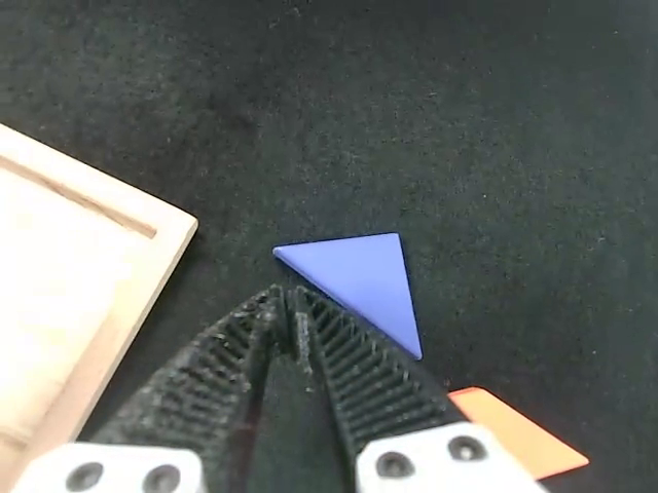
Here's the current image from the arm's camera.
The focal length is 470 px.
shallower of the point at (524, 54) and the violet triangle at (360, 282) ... violet triangle at (360, 282)
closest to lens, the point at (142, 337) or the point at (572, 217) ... point at (142, 337)
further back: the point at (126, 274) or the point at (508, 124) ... point at (508, 124)
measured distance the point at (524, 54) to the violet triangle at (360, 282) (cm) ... 14
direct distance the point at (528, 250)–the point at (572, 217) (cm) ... 3
